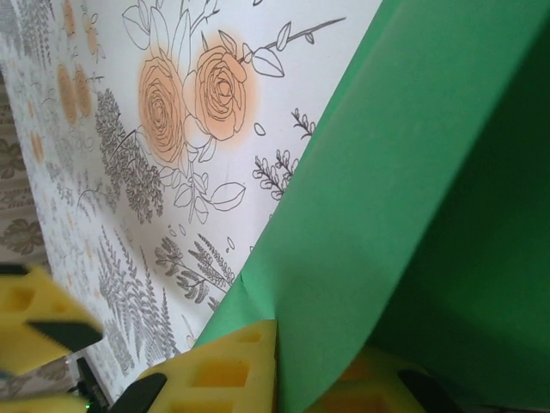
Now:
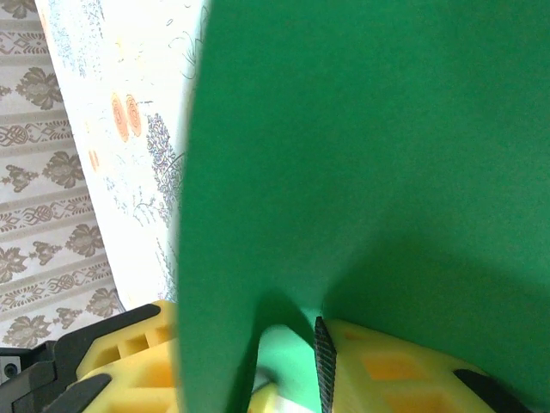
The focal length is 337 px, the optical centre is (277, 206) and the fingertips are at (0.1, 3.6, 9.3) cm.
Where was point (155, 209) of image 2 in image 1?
[101, 195]
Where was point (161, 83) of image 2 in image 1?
[114, 55]
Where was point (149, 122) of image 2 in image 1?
[98, 100]
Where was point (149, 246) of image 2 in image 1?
[94, 235]
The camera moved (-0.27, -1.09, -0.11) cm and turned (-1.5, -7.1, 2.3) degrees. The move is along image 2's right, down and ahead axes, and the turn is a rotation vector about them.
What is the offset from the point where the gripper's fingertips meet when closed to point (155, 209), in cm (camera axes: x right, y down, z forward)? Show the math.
Same point in image 1: (101, 195)
Lens distortion: small
Without the rotation = (101, 195) rotated by (1.5, 7.1, -2.3) degrees = (151, 193)
Disparity in y = 193 - 209 = -16 px
Pixels from centre = 193 - 206 = -13 px
Depth = (focal length * move down - pixels from centre * move ahead) / disparity = (337 * (-1.09) - (-13) * (-0.11)) / (-16) = (-367.33 - 1.43) / (-16) = -368.76 / (-16) = 23.0 cm
Right of the camera = (x - centre x) * depth / focal length = (155 - 277) * 23.0 / 337 = -8.3 cm
Down from the camera = (y - centre y) * depth / focal length = (209 - 206) * 23.0 / 337 = 0.2 cm
From the fingertips = (right, down, depth) - fingertips = (-8.3, 0.2, 23.0) - (0.1, 3.6, 9.3) = (-8.4, -3.4, 13.7) cm
Between the fingers? no
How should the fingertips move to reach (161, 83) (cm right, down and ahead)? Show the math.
Same point in image 1: (114, 55)
Lens distortion: small
Without the rotation = (114, 55) rotated by (1.5, 7.1, -2.3) degrees = (156, 58)
Disparity in y = 58 - 83 = -25 px
Pixels from centre = 58 - 206 = -148 px
Depth = (focal length * move down - pixels from centre * move ahead) / disparity = (337 * (-1.09) - (-148) * (-0.11)) / (-25) = (-367.33 - 16.28) / (-25) = -383.61 / (-25) = 15.3 cm
Right of the camera = (x - centre x) * depth / focal length = (161 - 277) * 15.3 / 337 = -5.3 cm
Down from the camera = (y - centre y) * depth / focal length = (83 - 206) * 15.3 / 337 = -5.6 cm
From the fingertips = (right, down, depth) - fingertips = (-5.3, -5.6, 15.3) - (0.1, 3.6, 9.3) = (-5.4, -9.2, 6.0) cm
Between the fingers? no
